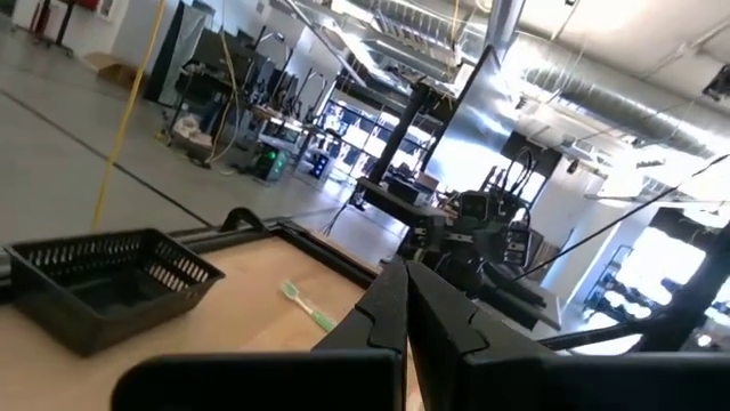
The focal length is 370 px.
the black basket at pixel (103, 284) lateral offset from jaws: left: 0.28 m
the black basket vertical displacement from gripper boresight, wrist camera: down: 0.15 m
